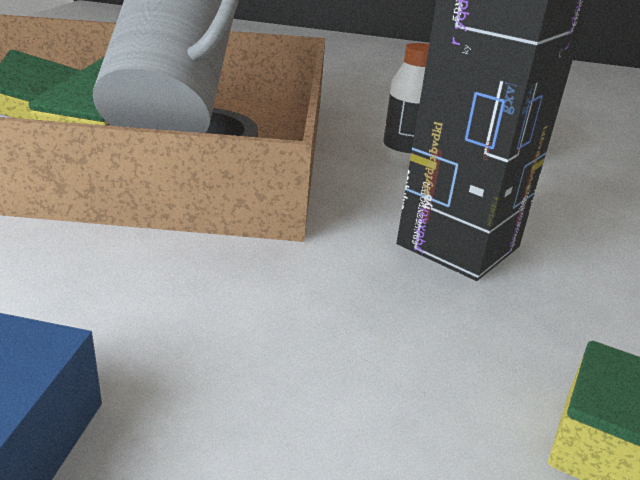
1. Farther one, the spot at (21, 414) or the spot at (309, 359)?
spot at (309, 359)
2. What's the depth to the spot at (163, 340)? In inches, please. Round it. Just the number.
14
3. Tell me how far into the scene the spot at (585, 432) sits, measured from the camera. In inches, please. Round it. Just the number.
11
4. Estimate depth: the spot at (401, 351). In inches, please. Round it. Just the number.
14
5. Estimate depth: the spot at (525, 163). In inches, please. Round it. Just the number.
16
